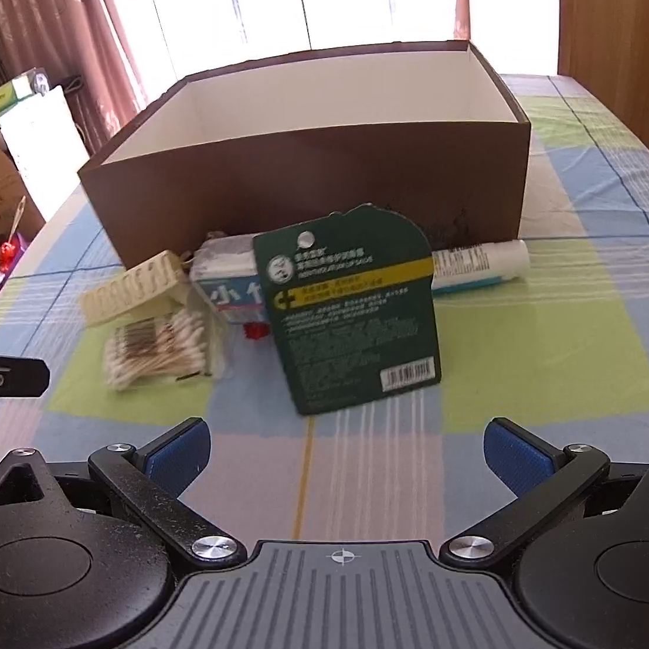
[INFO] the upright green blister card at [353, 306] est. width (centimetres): 8.9
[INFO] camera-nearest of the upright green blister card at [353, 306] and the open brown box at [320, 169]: upright green blister card
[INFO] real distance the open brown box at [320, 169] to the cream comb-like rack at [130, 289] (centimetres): 16.2
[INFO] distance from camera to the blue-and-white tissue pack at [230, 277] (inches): 9.4
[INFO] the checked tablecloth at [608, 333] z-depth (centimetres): 26.1
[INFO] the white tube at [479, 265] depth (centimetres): 29.2
